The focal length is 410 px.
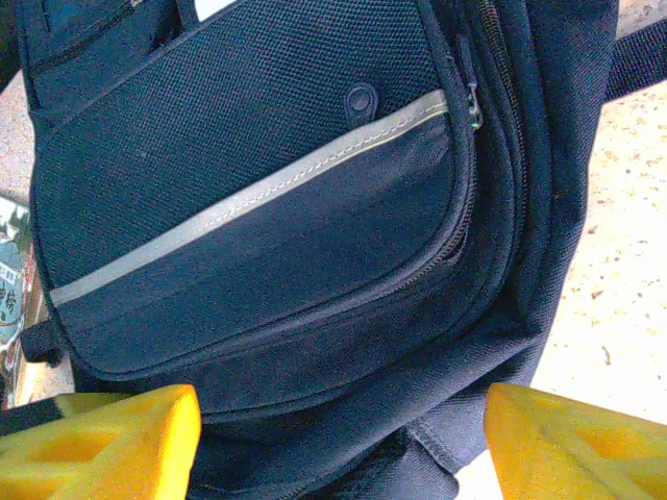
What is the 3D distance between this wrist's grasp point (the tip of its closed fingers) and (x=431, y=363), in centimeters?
6.4

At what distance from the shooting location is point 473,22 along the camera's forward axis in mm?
149

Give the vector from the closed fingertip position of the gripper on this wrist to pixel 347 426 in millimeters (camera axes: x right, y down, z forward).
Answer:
(3, 29, 58)

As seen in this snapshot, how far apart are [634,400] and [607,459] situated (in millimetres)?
122

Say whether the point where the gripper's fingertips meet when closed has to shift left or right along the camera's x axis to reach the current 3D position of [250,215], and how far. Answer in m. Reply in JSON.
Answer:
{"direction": "left", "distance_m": 0.037}

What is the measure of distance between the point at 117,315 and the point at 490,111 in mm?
198

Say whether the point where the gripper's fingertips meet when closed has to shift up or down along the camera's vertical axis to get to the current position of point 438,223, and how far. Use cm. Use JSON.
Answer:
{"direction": "up", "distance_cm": 4.5}

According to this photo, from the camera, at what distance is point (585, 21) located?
14.0 cm

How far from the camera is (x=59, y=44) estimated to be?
255mm

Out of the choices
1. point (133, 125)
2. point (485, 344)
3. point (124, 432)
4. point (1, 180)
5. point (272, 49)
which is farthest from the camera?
point (1, 180)

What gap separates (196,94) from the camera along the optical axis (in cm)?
19.0

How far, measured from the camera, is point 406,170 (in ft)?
0.48

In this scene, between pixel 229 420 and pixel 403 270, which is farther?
pixel 229 420

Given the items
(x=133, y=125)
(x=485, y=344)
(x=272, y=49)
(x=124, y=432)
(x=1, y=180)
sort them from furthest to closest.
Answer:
1. (x=1, y=180)
2. (x=133, y=125)
3. (x=272, y=49)
4. (x=485, y=344)
5. (x=124, y=432)

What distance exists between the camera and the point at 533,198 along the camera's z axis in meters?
0.15

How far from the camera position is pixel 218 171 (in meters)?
0.18

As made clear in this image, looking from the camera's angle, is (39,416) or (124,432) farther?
(39,416)

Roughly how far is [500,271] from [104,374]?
19.6 centimetres

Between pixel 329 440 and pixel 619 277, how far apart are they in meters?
0.13

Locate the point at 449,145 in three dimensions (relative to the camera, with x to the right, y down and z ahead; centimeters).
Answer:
(4.0, -3.8, 14.3)

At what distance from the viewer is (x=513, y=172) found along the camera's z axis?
0.15 meters

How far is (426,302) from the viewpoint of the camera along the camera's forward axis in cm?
15.4

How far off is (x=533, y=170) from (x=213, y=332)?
0.15m

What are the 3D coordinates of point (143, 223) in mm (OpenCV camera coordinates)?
(-94, -15, 200)

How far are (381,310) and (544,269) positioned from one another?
0.06 m

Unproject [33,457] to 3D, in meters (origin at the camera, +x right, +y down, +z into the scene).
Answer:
(-0.047, 0.032, 0.063)

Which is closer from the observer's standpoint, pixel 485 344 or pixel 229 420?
pixel 485 344
